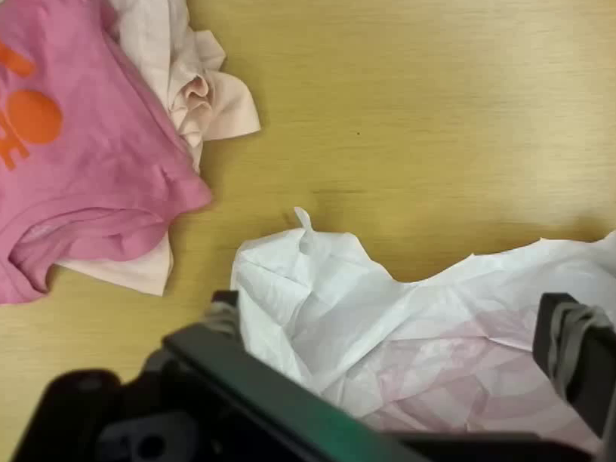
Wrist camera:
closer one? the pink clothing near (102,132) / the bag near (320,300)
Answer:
pink clothing
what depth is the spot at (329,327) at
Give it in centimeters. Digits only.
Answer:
43.9
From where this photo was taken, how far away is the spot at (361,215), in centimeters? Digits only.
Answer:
44.3
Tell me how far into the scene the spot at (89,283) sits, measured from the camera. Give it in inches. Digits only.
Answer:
18.0
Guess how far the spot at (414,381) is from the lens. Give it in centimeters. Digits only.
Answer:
45.5
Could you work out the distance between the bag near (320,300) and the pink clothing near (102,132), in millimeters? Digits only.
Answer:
205
